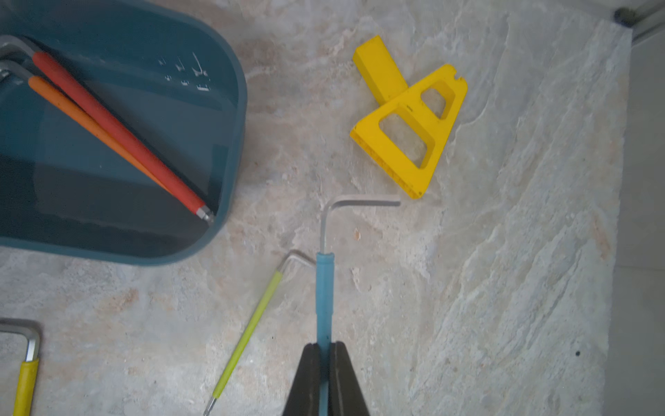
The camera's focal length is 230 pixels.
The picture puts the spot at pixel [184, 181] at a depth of 0.215 m.
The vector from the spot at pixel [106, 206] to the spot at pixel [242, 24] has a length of 0.204 m.
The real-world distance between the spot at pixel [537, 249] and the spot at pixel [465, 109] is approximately 0.173 m.
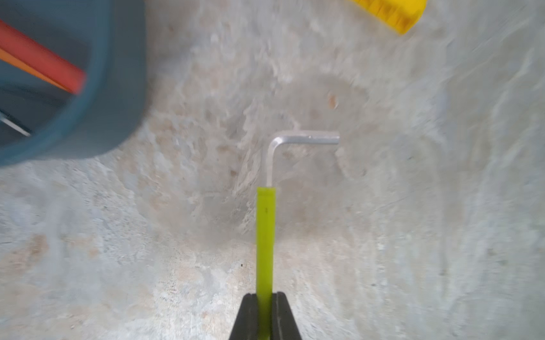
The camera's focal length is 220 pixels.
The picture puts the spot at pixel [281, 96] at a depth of 0.154 m.
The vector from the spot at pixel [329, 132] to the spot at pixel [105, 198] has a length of 0.158 m.
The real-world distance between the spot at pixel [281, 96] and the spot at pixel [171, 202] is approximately 0.102 m.
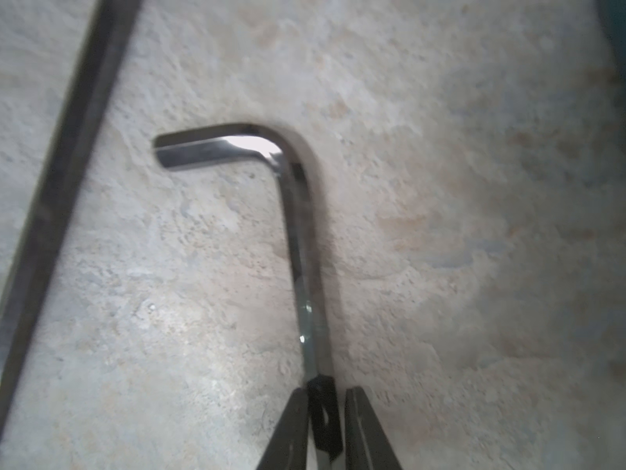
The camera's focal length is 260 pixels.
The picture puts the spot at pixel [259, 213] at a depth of 0.095 m.
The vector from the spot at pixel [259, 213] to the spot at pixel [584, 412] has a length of 0.137 m.
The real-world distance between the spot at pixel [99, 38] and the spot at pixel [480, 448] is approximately 0.185 m.
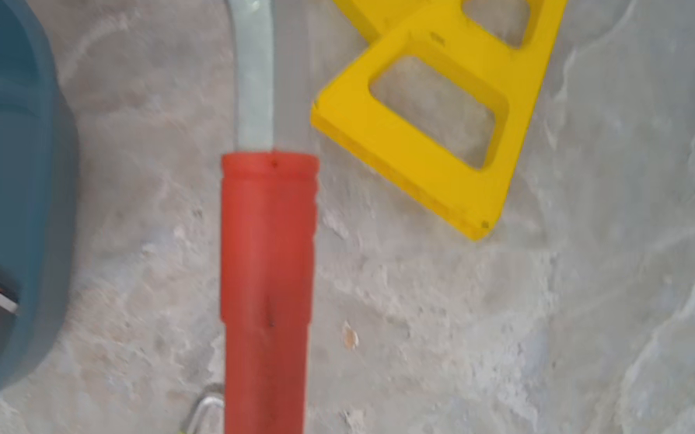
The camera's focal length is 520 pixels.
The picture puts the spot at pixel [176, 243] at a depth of 0.235 m.
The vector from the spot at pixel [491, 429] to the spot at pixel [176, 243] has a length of 0.166 m.
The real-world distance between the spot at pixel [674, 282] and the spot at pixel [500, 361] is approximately 0.088 m.
